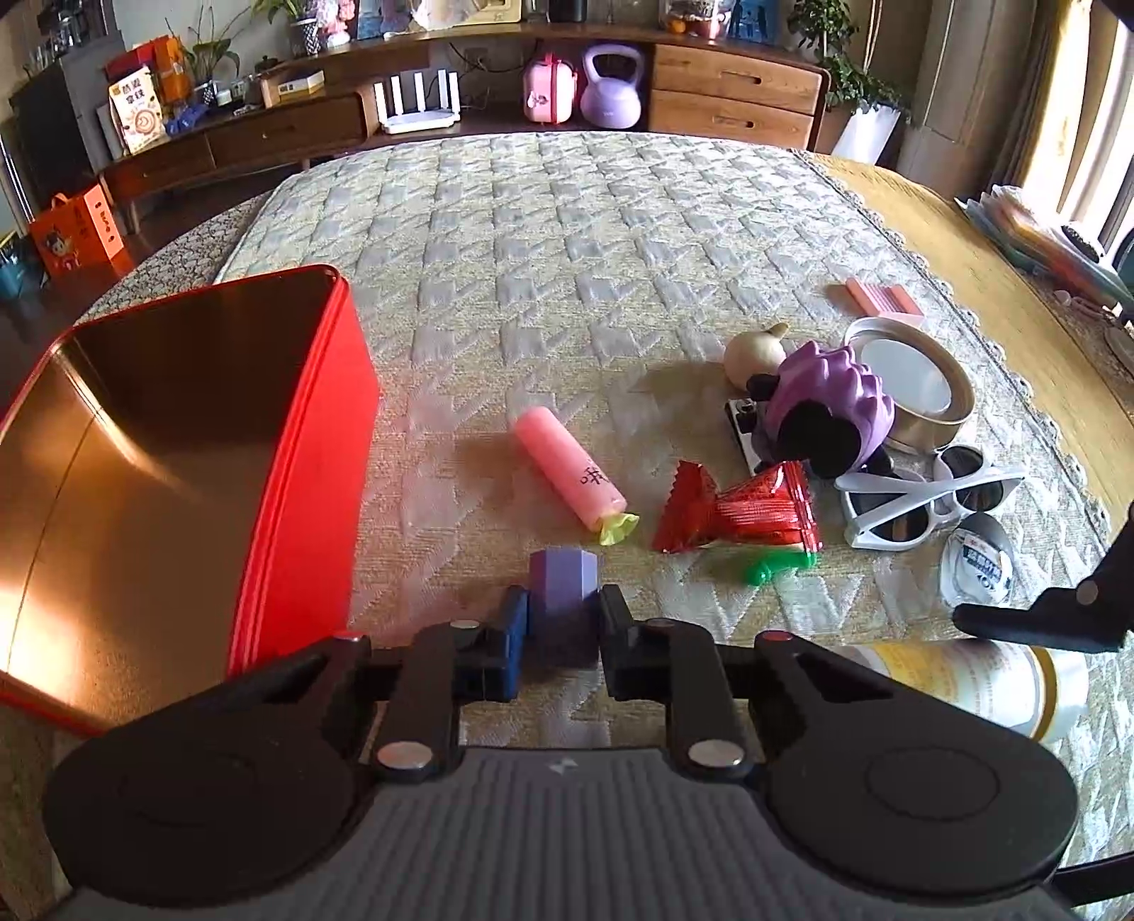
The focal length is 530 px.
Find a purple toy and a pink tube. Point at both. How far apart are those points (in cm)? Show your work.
Purple toy: pixel (829, 404), depth ≈ 17.4 cm
Pink tube: pixel (567, 475), depth ≈ 18.6 cm
Difference in the image plane ≈ 9.8 cm
Depth difference = 18.6 - 17.4 = 1.2 cm
Straight-line distance = √(difference in the image plane² + depth difference²) = √(9.8² + 1.2²) = 9.9 cm
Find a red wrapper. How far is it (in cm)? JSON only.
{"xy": [737, 511], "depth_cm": 16.6}
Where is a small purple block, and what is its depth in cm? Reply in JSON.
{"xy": [563, 580], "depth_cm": 14.6}
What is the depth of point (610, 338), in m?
0.250
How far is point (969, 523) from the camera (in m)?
0.174
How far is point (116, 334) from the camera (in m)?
0.187
